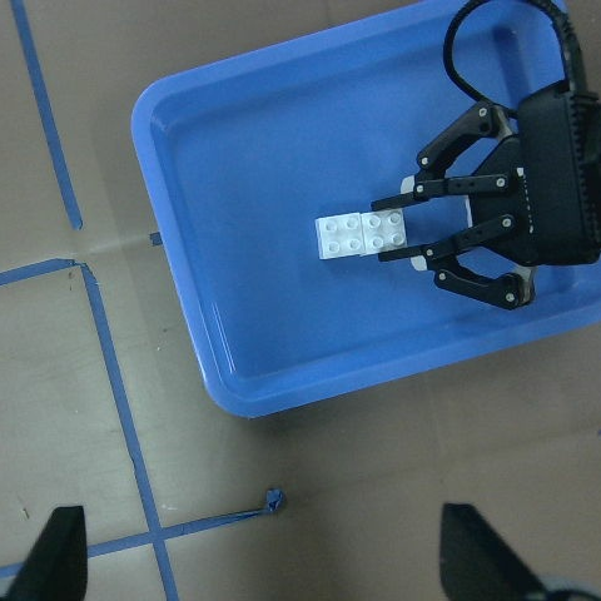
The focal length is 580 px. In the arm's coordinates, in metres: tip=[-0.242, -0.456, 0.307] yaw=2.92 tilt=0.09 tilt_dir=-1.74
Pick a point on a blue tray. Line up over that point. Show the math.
Blue tray: pixel (261, 143)
Spot straight below the gripper: (241, 363)
Offset right in the picture ~ 0.019 m
Offset up in the picture ~ 0.176 m
Picture right, in the arm's axes = (cos(yaw), sin(yaw)) = (cos(2.92), sin(2.92)) = (-0.976, 0.220)
Picture up, in the arm's axes = (-sin(yaw), cos(yaw)) = (-0.220, -0.976)
Move = offset right * picture right + offset up * picture up = 0.019 * (-0.976, 0.220) + 0.176 * (-0.220, -0.976) = (-0.057, -0.168) m
Target = tip + move = (-0.242, -0.456) + (-0.057, -0.168) = (-0.299, -0.624) m
Distance to move = sqrt((-0.057)**2 + (-0.168)**2) = 0.177 m
Lined up to begin with (within 0.02 m)? 0.177 >= 0.02, so no
